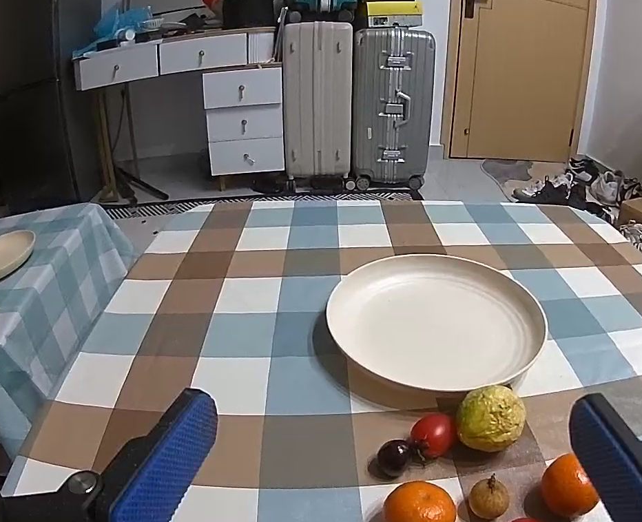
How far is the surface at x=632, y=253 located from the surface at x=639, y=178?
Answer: approximately 6.3ft
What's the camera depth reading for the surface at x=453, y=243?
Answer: approximately 1.7ft
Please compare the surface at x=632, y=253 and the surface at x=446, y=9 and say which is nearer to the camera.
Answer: the surface at x=632, y=253
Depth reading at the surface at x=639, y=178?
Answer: approximately 6.1ft
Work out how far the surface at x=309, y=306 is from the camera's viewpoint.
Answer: approximately 1.4ft
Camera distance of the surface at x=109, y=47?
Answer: approximately 5.3ft
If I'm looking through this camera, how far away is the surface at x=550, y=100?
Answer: approximately 7.3ft
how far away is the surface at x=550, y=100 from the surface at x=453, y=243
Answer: approximately 7.6ft
